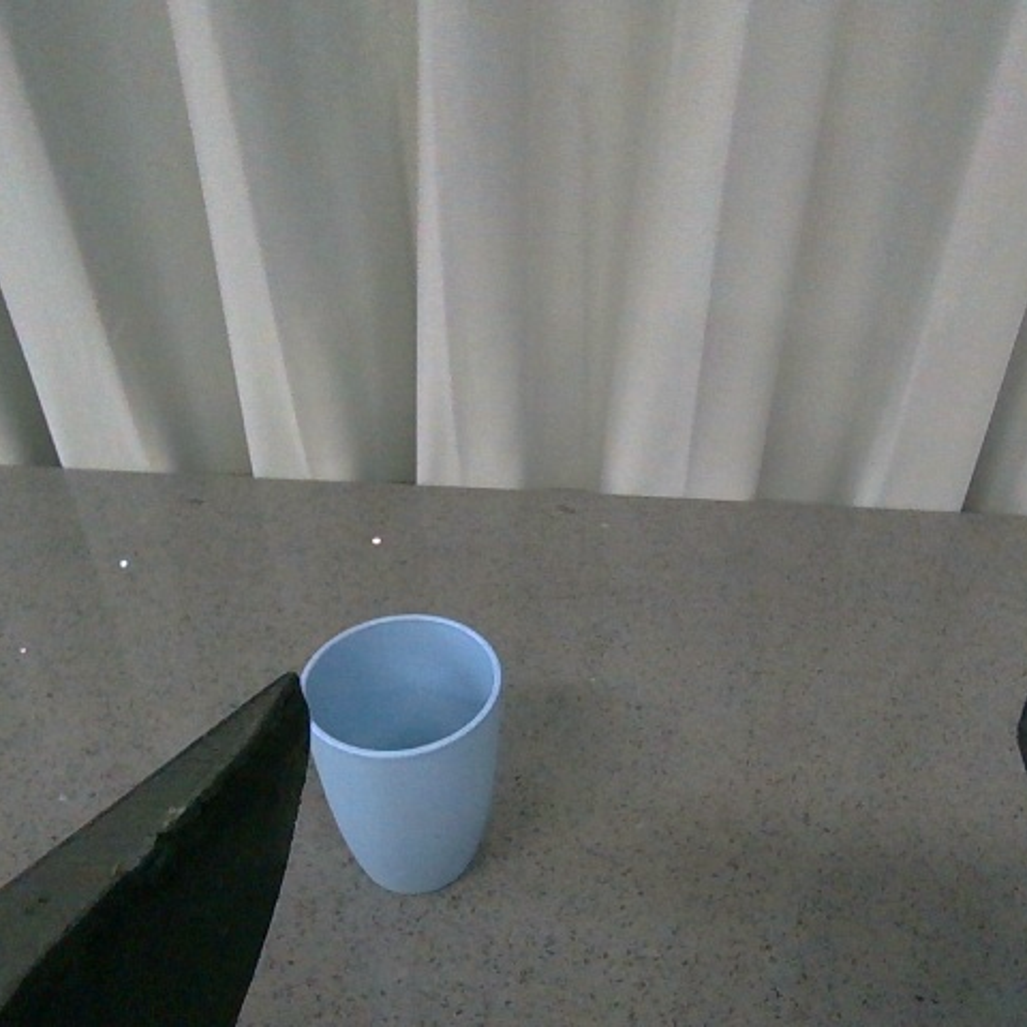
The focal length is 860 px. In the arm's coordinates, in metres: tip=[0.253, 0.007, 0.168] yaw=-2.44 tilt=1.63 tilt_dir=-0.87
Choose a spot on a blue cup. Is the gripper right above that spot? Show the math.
Blue cup: at (403, 690)
Going straight down, the gripper lands: below the picture
Error right in the picture ≈ -0.081 m
Error up in the picture ≈ 0.229 m
Picture right, in the arm's axes = (cos(yaw), sin(yaw)) = (cos(-2.44), sin(-2.44)) = (-0.764, -0.645)
Picture up, in the arm's axes = (-sin(yaw), cos(yaw)) = (0.645, -0.764)
Move = error right × picture right + error up × picture up = -0.081 × (-0.764, -0.645) + 0.229 × (0.645, -0.764) = (0.210, -0.123) m
Target = tip + move = (0.253, 0.007) + (0.210, -0.123) = (0.463, -0.116) m
Distance to move = √(0.210² + (-0.123)²) = 0.243 m
Lined up (within 0.02 m)? 0.243 ≥ 0.02, so no
